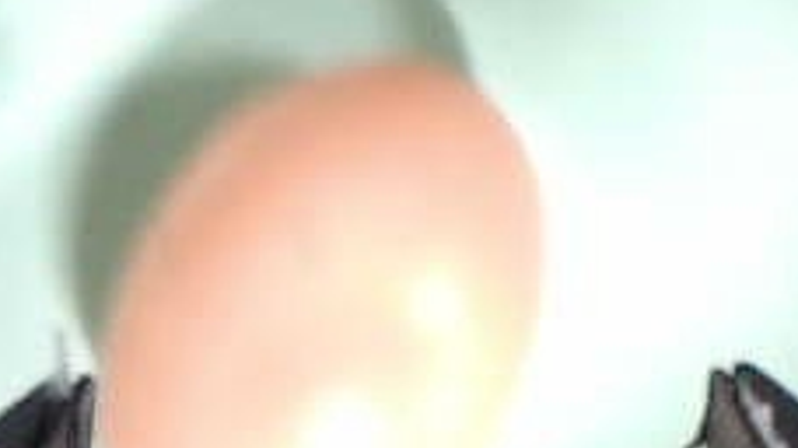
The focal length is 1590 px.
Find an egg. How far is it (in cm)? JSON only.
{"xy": [320, 327], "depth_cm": 15.9}
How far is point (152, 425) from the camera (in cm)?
15.9
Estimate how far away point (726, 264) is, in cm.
18.0
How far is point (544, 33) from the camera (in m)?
0.18
